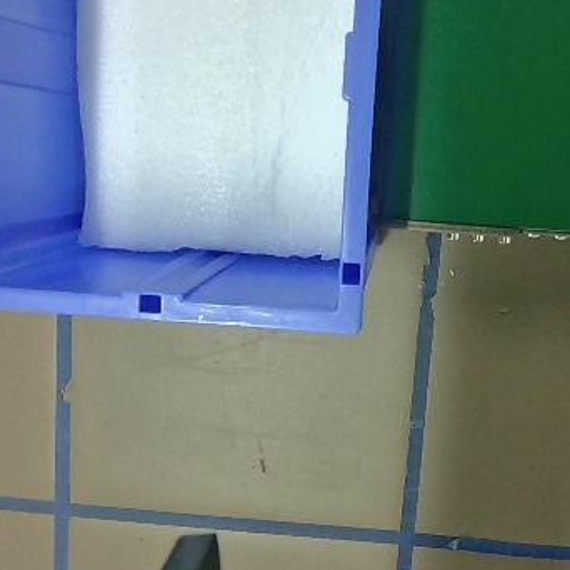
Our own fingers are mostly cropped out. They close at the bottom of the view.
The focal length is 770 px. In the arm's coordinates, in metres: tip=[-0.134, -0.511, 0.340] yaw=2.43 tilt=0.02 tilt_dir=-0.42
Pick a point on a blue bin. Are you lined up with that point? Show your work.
Blue bin: at (12, 165)
Where the gripper would land: (422, 297)
Offset right in the picture ≈ -0.213 m
Offset up in the picture ≈ 0.087 m
Picture right, in the arm's axes = (cos(yaw), sin(yaw)) = (cos(2.43), sin(2.43)) = (-0.757, 0.653)
Picture up, in the arm's axes = (-sin(yaw), cos(yaw)) = (-0.653, -0.757)
Move = offset right × picture right + offset up × picture up = -0.213 × (-0.757, 0.653) + 0.087 × (-0.653, -0.757) = (0.104, -0.205) m
Goal = tip + move = (-0.134, -0.511) + (0.104, -0.205) = (-0.030, -0.716) m
Length of the move = √(0.104² + (-0.205)²) = 0.230 m
Lined up (within 0.02 m)? 0.230 ≥ 0.02, so no
